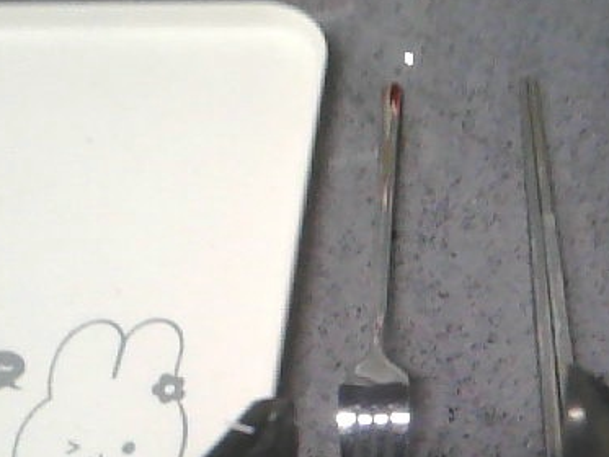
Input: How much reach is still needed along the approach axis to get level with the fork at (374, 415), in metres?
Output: 0.136 metres
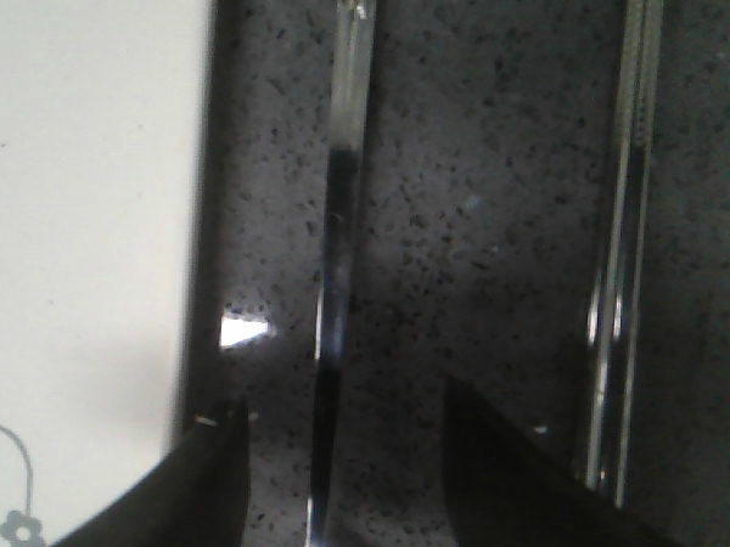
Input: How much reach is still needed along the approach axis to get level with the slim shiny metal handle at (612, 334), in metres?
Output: 0.026 metres
